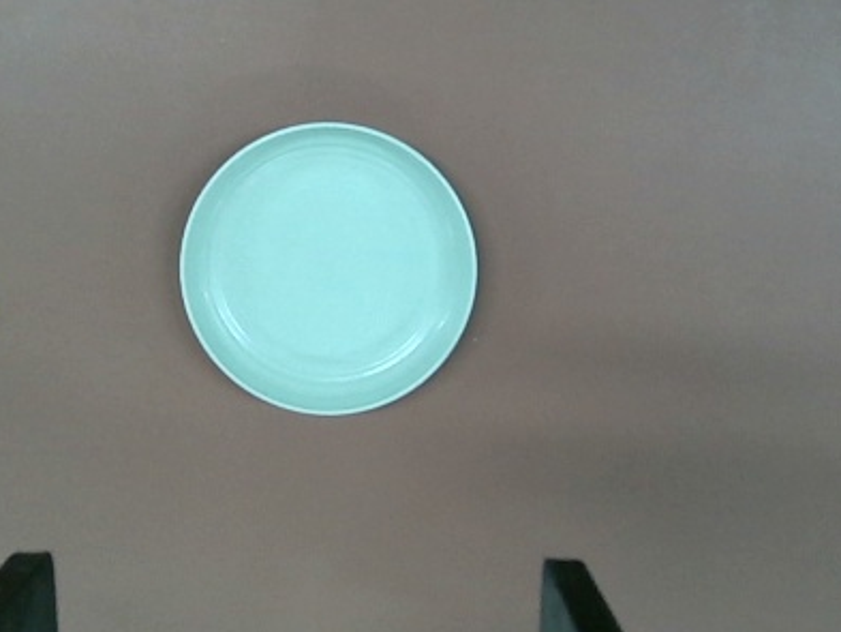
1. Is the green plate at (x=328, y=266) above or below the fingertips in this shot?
above
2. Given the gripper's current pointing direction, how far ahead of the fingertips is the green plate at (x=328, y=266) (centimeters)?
41.8 centimeters
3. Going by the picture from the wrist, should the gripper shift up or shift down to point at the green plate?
up
